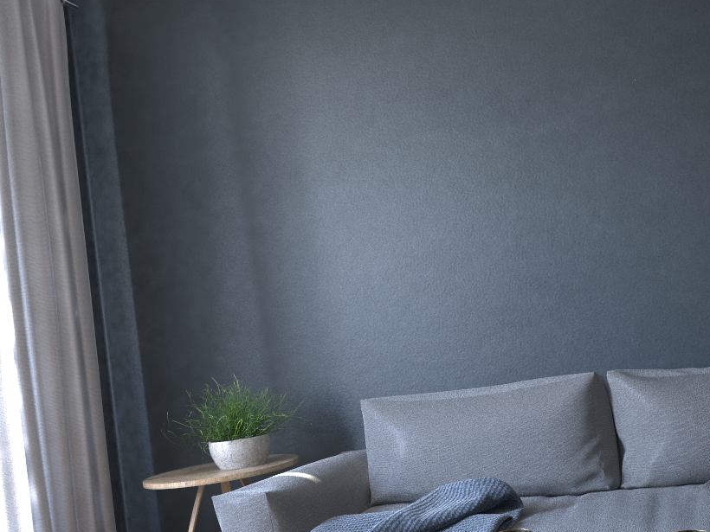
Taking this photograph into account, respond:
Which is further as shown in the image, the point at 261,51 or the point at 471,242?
the point at 261,51

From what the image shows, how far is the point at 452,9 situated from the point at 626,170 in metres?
0.95

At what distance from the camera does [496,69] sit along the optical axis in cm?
300

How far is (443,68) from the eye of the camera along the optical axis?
10.1 ft

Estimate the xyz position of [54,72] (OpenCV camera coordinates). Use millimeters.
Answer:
(-1321, -852, 3427)

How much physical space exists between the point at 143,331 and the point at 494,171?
1.79 metres

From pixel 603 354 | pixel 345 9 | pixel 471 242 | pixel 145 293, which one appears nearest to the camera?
pixel 603 354

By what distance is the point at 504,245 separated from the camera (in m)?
2.94

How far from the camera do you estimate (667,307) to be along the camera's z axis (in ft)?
8.82

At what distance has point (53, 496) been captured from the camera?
118 inches

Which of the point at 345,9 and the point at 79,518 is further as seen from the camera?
the point at 345,9

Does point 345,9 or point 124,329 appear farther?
point 124,329

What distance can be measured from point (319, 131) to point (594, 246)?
124 cm

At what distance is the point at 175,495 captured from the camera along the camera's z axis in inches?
136

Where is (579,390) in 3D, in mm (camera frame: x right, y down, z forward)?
(729, 404, 2470)

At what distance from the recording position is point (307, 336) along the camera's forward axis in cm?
325

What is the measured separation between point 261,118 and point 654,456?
2.11 metres

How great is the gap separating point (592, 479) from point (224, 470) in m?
1.32

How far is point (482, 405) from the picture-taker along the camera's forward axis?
260cm

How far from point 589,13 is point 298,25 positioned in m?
1.22

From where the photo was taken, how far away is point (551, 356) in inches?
112

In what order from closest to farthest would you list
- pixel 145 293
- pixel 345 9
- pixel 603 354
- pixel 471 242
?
1. pixel 603 354
2. pixel 471 242
3. pixel 345 9
4. pixel 145 293

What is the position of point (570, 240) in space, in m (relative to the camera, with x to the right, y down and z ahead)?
(0.80, -0.10, 2.84)
